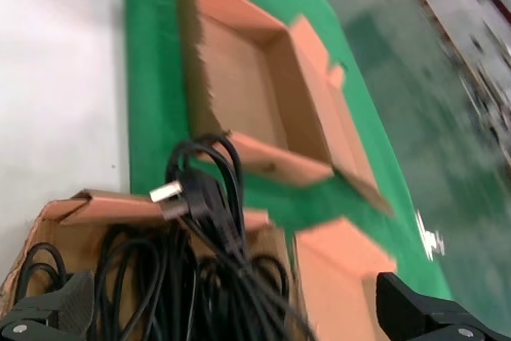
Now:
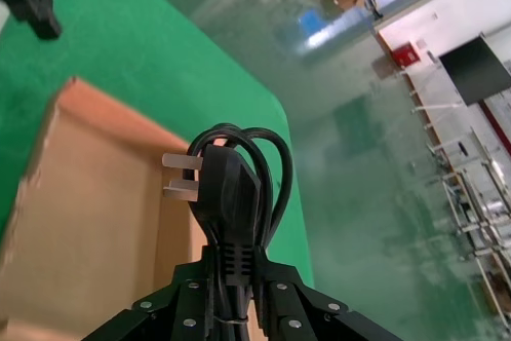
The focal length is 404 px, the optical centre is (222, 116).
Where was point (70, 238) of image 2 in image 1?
[226, 96]
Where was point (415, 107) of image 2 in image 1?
[422, 9]
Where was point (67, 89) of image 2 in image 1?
out of view
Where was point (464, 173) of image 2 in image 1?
[480, 66]
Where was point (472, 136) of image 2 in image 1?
[484, 28]
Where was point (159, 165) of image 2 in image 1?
[261, 46]
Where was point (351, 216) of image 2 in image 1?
hidden
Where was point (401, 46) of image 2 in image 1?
out of view
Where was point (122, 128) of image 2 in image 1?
[233, 14]
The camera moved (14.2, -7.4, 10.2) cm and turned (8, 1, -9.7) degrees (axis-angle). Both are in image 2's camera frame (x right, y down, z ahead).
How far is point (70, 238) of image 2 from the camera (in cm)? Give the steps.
In image 1: (226, 96)
Lens distortion: small
Without the rotation = (226, 96) rotated by (-8, -1, 9.7) degrees = (218, 153)
Disparity in x = 218 - 70 = 148 px
Pixels from centre = 218 - 222 = -4 px
Depth = (focal length * move right - pixels from centre * move ahead) / disparity = (404 * 14.2 - (-4) * 10.2) / 148 = (5736.8 - (-40.8)) / 148 = 5777.6 / 148 = 39.0 cm
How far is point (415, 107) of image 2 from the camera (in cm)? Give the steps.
In image 1: (422, 9)
Lens distortion: small
Without the rotation = (422, 9) rotated by (-8, -1, 9.7) degrees = (419, 101)
Disparity in y = 101 - 107 = -6 px, too small to triangulate
Depth: about 655.1 cm
